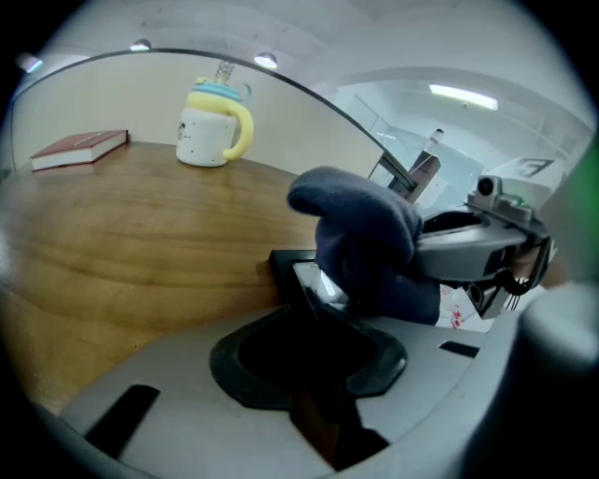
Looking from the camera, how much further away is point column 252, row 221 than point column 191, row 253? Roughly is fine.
Around 0.07 m.

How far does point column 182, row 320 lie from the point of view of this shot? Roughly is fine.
Around 0.07 m.

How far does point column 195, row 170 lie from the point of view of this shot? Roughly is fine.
Around 0.22 m.

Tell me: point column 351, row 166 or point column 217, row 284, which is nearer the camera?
Point column 217, row 284.

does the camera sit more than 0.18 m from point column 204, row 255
No.

